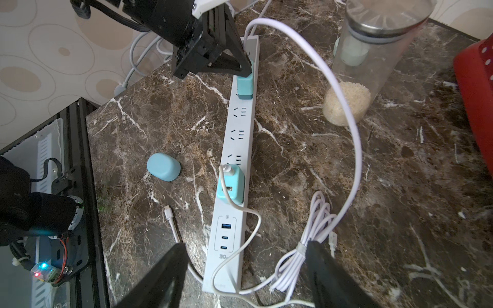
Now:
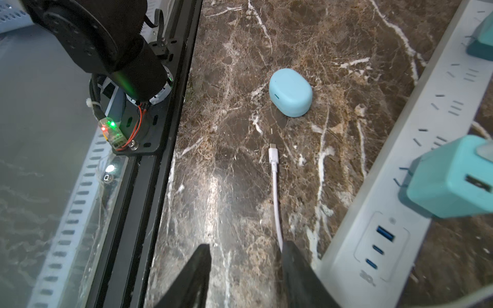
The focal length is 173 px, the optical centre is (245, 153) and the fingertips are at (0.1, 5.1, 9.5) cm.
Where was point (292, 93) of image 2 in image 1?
[162, 169]
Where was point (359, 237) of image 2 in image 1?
[214, 236]
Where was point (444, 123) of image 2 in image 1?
[238, 146]
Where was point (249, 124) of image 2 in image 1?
[149, 200]
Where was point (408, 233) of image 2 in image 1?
[235, 219]
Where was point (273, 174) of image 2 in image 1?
[171, 226]
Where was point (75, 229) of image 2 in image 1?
out of view
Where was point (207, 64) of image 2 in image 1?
[106, 173]
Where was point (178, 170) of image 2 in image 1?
[111, 264]
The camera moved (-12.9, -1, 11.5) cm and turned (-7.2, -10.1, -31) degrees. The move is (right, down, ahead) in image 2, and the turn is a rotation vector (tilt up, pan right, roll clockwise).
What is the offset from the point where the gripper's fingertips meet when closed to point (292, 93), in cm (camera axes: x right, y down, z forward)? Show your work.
Match in image 1: (162, 169)
Lens distortion: small
Corrected for the turn = (162, 169) rotated by (7.2, 10.1, 31) degrees = (204, 113)
Shift in x = 204 - 292 = -88 px
Pixels from centre = 204 - 245 = -41 px
Depth = (focal length × move right - pixels from centre × move ahead) / shift = (173 × (-12.9) - (-41) × 11.5) / (-88) = (-2231.7 - (-471.5)) / (-88) = -1760.2 / (-88) = 20.0 cm
Right of the camera ≈ 5.4 cm
Down from the camera ≈ -6.4 cm
From the fingertips = (right, down, depth) - fingertips = (5.4, -6.4, 20.0) - (0.1, 5.1, 9.5) = (5.3, -11.5, 10.5) cm
If I closed now, would that point be between the fingertips? no
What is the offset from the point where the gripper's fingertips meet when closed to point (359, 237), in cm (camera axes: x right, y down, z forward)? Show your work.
Match in image 1: (214, 236)
Lens distortion: small
Corrected for the turn = (214, 236) rotated by (7.2, 10.1, 31) degrees = (214, 192)
Shift in x = 214 - 359 = -145 px
Pixels from centre = 214 - 245 = -31 px
Depth = (focal length × move right - pixels from centre × move ahead) / shift = (173 × (-12.9) - (-31) × 11.5) / (-145) = (-2231.7 - (-356.5)) / (-145) = -1875.2 / (-145) = 12.9 cm
Right of the camera ≈ 8.5 cm
Down from the camera ≈ 5.9 cm
From the fingertips = (right, down, depth) - fingertips = (8.5, 5.9, 12.9) - (0.1, 5.1, 9.5) = (8.4, 0.8, 3.4) cm
If I closed now, would that point be between the fingertips? no
